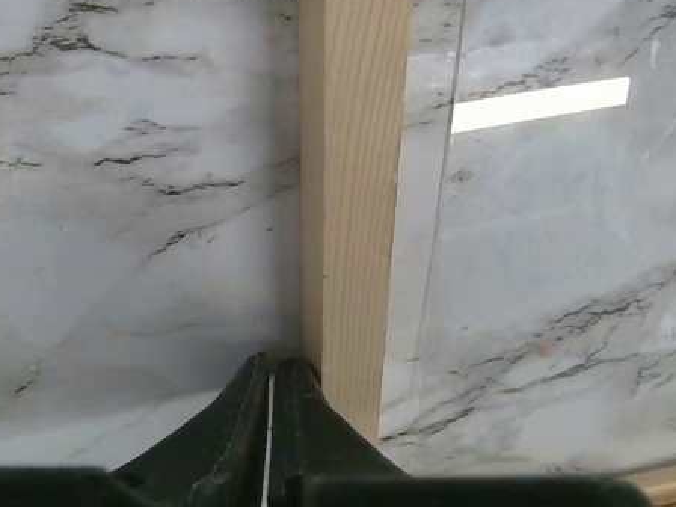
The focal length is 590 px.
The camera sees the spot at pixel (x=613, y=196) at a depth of 158 mm.
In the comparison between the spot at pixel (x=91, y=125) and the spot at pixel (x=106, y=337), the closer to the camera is the spot at pixel (x=91, y=125).
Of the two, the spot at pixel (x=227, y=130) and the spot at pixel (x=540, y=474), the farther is the spot at pixel (x=540, y=474).
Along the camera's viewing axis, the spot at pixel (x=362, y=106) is 111 mm out.
